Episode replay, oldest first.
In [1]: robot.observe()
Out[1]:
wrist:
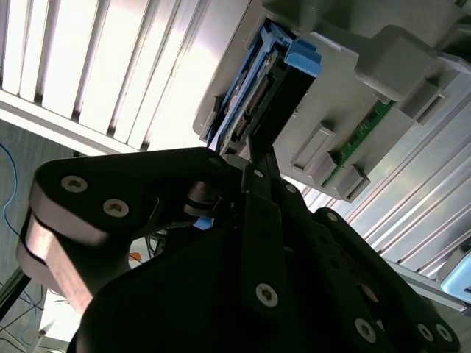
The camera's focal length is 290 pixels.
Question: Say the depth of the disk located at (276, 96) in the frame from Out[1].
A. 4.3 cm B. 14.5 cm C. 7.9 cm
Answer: B

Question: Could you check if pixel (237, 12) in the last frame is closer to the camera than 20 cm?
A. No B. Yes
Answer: A

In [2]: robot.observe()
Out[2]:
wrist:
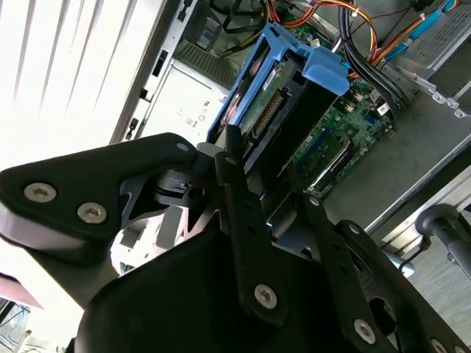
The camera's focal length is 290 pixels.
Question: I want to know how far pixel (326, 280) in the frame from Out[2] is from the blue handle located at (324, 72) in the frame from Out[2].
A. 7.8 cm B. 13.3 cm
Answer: A

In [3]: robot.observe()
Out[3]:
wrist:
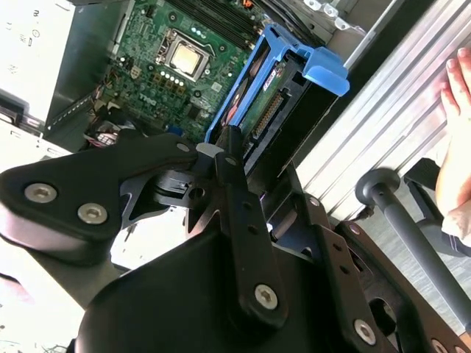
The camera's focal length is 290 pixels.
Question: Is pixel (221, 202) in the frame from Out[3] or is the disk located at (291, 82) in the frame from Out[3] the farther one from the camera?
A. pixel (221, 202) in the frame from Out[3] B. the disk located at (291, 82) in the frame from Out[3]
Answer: B

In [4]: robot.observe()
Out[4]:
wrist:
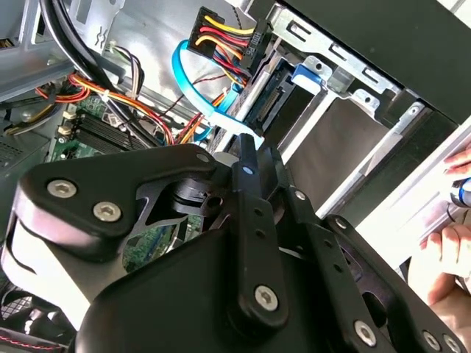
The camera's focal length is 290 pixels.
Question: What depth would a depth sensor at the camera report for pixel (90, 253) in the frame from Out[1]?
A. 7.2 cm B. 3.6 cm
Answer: A

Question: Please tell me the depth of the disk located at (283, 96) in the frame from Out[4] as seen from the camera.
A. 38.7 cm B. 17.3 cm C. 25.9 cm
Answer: B

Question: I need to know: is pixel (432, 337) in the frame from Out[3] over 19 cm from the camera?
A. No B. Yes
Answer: A

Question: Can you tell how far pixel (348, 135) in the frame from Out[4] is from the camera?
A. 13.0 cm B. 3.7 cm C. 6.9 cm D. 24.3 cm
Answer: D

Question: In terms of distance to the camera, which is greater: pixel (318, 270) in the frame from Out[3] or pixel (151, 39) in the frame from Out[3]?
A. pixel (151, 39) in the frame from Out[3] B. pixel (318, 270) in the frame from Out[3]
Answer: A

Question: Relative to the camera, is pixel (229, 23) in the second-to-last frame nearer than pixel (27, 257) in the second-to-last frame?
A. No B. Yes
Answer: A

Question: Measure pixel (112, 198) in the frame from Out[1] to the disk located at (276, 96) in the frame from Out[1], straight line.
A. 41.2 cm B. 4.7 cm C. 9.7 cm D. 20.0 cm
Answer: C

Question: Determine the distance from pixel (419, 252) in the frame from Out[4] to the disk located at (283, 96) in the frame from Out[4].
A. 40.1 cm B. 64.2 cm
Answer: A

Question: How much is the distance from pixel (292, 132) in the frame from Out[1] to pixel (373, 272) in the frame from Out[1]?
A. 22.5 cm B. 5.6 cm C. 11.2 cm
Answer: A

